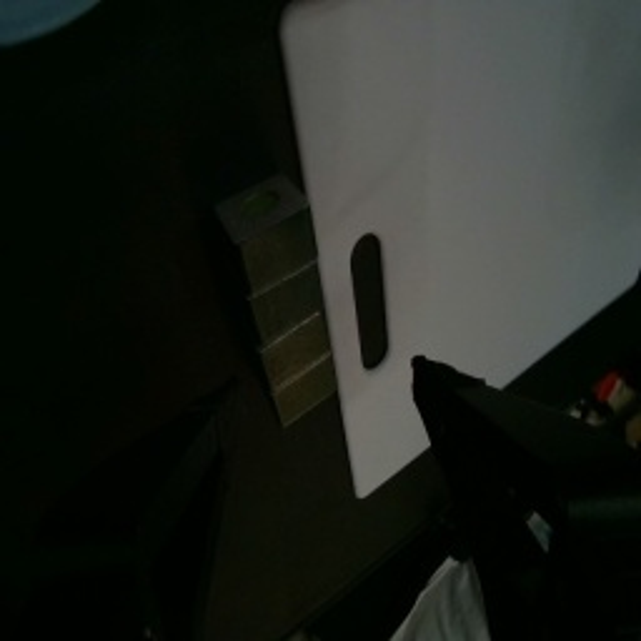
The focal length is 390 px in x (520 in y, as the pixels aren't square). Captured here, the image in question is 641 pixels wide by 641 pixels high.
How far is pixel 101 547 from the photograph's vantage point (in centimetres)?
6.9

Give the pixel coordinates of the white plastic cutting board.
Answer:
(476, 176)

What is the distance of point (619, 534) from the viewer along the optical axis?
72 millimetres
